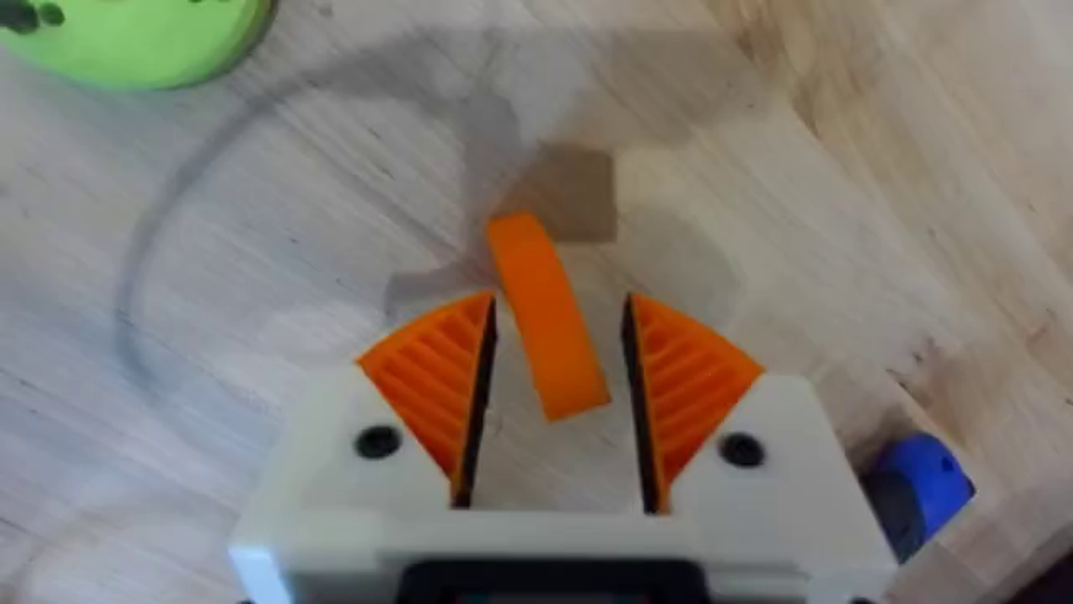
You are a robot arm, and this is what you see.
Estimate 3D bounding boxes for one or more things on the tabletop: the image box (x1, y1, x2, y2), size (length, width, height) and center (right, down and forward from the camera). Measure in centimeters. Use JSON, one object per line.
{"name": "orange rectangular block", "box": [486, 213, 610, 421], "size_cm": [4.6, 1.9, 9.0], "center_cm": [-0.2, -0.5, 20.7]}

